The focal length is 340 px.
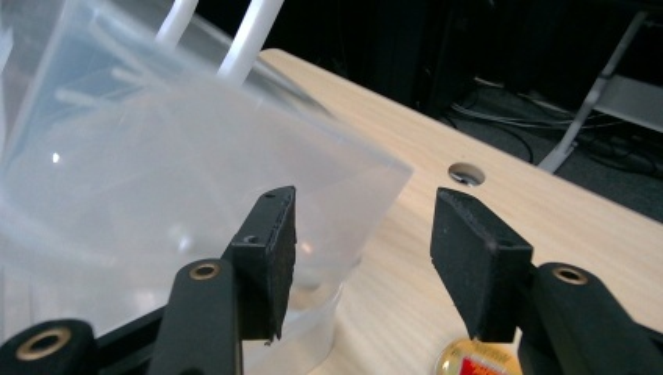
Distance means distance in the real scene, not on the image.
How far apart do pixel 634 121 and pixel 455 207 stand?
1.778 meters

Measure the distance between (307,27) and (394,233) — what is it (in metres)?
1.333

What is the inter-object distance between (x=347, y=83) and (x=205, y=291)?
2.099ft

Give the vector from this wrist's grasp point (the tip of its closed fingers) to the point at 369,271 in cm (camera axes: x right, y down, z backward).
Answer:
(3.1, 8.0, -23.9)

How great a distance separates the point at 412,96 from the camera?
1.515 meters

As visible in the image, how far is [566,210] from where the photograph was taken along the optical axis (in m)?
0.417

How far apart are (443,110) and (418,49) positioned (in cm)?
48.2

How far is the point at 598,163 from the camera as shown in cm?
157.2

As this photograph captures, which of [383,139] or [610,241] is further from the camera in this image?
[383,139]

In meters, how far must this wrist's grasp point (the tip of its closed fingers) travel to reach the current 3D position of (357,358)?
0.225

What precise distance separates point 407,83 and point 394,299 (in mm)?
1313

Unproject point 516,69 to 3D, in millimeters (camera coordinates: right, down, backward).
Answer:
(1058, -673, -1925)

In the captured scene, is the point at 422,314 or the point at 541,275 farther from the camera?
the point at 422,314

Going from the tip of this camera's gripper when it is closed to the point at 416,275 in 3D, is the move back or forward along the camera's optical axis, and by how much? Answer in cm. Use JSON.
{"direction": "forward", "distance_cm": 23.6}

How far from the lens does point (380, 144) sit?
0.513 m

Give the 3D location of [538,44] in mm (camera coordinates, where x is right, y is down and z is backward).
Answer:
(1094, -755, -1779)

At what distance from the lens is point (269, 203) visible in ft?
0.297

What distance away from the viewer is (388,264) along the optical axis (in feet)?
1.172

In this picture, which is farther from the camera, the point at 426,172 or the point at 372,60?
the point at 372,60

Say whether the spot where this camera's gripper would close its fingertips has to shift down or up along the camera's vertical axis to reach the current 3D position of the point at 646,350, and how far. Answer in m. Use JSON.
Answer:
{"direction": "down", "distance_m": 0.017}

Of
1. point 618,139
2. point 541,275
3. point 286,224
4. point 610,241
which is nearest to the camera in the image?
point 541,275

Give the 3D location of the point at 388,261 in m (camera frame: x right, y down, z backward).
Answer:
(0.061, 0.079, -0.360)

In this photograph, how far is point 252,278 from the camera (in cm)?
7.1

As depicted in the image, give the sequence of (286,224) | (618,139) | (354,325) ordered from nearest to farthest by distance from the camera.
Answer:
(286,224) → (354,325) → (618,139)

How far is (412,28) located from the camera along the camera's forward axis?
1.334 metres

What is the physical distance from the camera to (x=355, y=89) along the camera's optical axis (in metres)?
0.641
